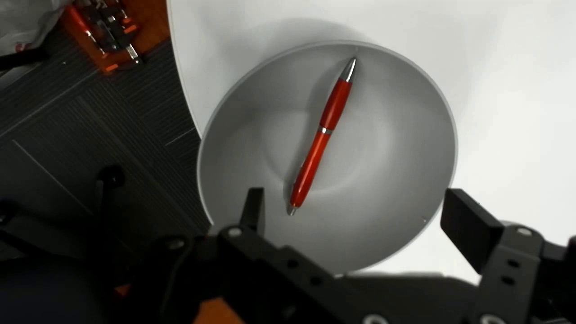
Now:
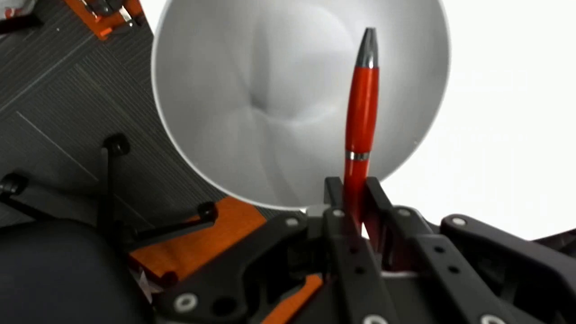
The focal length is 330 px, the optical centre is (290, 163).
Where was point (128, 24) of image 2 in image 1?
[134, 61]
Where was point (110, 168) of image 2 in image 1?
[104, 200]
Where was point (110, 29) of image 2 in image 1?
[116, 65]
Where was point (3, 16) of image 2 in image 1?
[13, 50]
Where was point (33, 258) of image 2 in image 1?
[20, 296]
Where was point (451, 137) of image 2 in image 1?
hidden
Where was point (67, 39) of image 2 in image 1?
[72, 73]
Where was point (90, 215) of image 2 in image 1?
[77, 246]
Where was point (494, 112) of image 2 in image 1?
[493, 185]
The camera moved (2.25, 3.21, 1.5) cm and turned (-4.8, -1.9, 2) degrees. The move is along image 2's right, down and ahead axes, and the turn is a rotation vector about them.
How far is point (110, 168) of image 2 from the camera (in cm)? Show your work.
In image 1: (104, 200)
Lens distortion: small
Without the rotation = (104, 200) rotated by (4.8, 1.9, -2) degrees = (120, 178)
Parallax in x = 120 - 110 = 10 px
Pixels from centre = 120 - 290 = -170 px
Depth = (focal length * move right - pixels from centre * move ahead) / parallax = (330 * 2.25 - (-170) * 1.5) / 10 = (742.5 - (-255)) / 10 = 997.5 / 10 = 99.8 cm
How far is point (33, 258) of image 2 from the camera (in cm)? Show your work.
In image 1: (20, 296)
Lens distortion: small
Without the rotation = (20, 296) rotated by (4.8, 1.9, -2) degrees = (49, 270)
Parallax in x = 49 - 33 = 16 px
Pixels from centre = 49 - 290 = -241 px
Depth = (focal length * move right - pixels from centre * move ahead) / parallax = (330 * 2.25 - (-241) * 1.5) / 16 = (742.5 - (-361.5)) / 16 = 1104 / 16 = 69.0 cm
